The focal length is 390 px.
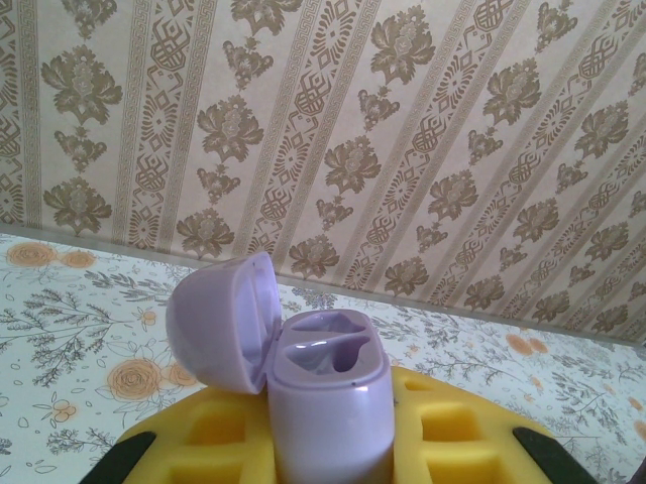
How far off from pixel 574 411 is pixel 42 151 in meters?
0.682

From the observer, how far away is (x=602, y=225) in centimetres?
56.6

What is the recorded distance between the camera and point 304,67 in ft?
1.282

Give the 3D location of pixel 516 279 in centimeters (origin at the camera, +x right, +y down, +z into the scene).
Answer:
(29.4, 5.7, 60.5)

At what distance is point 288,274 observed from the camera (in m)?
0.536

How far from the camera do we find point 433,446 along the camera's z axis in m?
0.061

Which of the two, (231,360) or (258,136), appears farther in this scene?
(258,136)

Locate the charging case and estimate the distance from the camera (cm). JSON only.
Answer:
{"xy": [328, 404], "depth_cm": 5.8}

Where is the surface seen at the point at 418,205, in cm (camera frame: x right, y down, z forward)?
(11.7, -4.8, 50.3)

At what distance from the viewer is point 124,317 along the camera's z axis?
14.51 inches

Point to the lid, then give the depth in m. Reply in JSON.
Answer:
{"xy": [217, 323], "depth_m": 0.063}

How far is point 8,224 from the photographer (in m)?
0.425

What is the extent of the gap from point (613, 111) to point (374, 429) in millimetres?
556

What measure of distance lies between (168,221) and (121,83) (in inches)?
6.21

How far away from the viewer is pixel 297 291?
1.603 ft

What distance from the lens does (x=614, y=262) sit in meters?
0.615

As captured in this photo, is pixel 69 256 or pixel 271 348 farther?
pixel 69 256

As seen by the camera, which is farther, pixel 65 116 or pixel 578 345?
pixel 578 345

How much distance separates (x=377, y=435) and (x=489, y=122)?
462 mm
